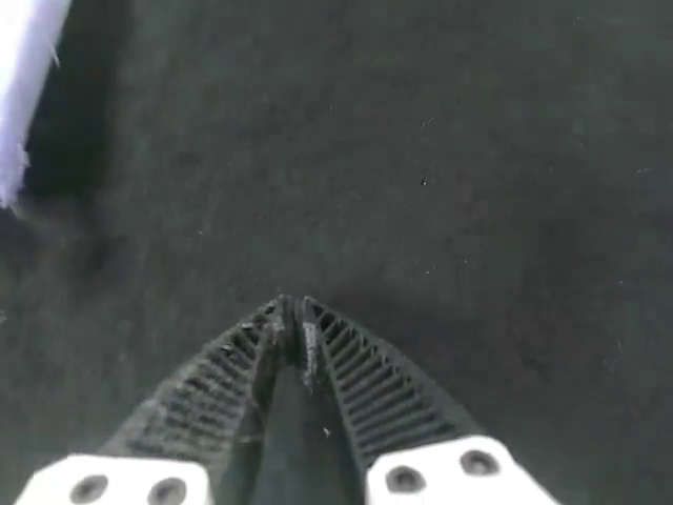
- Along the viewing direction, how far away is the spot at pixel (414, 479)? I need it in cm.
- 7.7 cm
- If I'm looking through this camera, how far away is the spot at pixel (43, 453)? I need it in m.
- 0.143 m
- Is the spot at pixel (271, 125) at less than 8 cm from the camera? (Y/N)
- N
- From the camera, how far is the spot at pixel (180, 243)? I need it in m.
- 0.163 m
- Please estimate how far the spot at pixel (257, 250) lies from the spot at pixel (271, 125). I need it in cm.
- 4.8 cm
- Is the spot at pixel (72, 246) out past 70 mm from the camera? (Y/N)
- Y
